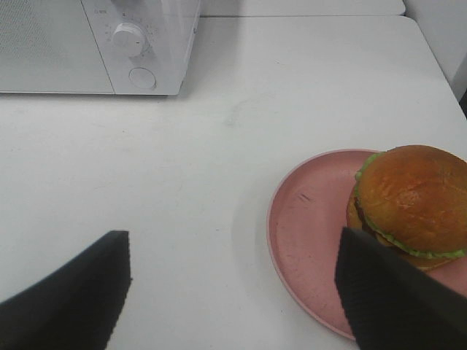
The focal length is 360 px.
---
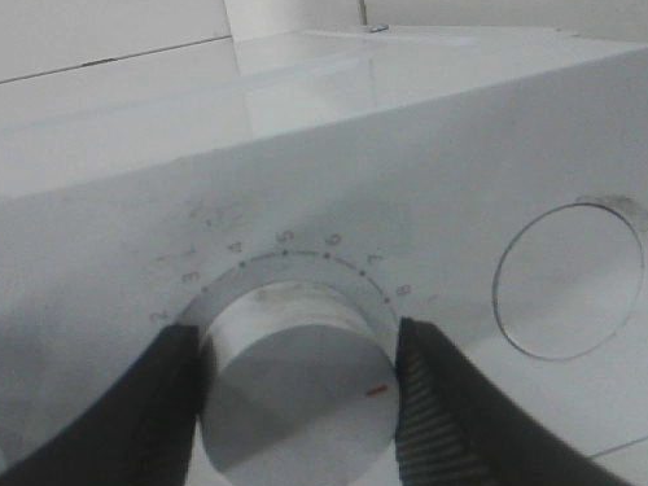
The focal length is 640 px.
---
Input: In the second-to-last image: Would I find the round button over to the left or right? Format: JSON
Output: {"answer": "left"}
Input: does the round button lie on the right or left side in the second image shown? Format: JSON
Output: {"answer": "right"}
